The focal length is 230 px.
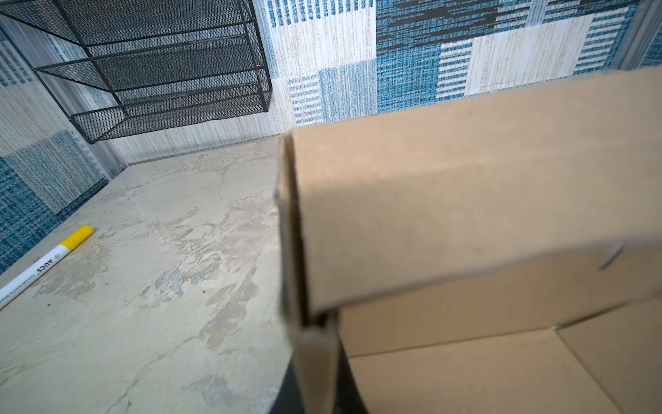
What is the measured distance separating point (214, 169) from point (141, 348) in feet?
0.99

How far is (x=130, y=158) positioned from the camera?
535mm

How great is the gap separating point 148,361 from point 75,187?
487mm

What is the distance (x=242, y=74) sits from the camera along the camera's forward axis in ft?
1.52

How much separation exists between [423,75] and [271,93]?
0.34 m

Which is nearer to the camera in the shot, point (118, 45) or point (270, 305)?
point (270, 305)

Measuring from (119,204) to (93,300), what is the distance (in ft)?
0.68

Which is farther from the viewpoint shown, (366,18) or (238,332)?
(366,18)

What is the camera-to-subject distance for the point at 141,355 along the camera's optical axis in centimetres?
18.4

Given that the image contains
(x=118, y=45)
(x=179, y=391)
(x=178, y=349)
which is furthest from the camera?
(x=118, y=45)

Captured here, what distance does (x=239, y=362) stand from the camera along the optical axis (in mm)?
169

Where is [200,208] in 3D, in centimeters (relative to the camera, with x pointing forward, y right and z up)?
(33.8, -17.4, -1.0)

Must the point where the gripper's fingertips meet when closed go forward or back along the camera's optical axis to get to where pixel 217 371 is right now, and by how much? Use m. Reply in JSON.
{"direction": "forward", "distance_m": 0.071}

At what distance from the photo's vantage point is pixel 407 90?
1.733 feet

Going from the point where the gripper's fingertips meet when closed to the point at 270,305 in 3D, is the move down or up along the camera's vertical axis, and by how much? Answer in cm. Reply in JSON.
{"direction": "down", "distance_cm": 3.4}

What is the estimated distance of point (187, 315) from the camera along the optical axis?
0.20m

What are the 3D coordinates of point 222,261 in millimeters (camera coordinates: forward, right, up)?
(250, -105, -61)

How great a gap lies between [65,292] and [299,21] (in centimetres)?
51.8

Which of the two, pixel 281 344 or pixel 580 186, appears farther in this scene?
pixel 281 344

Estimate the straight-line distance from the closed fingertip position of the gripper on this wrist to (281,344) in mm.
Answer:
97

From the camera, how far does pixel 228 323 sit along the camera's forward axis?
19.4 centimetres

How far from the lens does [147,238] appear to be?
11.87 inches

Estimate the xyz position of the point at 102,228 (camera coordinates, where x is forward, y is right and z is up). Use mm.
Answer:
(339, -319, -38)

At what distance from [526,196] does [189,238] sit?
0.32 m

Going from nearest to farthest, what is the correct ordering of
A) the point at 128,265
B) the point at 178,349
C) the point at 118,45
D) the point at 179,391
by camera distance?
1. the point at 179,391
2. the point at 178,349
3. the point at 128,265
4. the point at 118,45

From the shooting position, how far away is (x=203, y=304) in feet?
0.69

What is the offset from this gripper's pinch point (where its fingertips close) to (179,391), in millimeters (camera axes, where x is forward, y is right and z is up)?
(65, -98, -74)
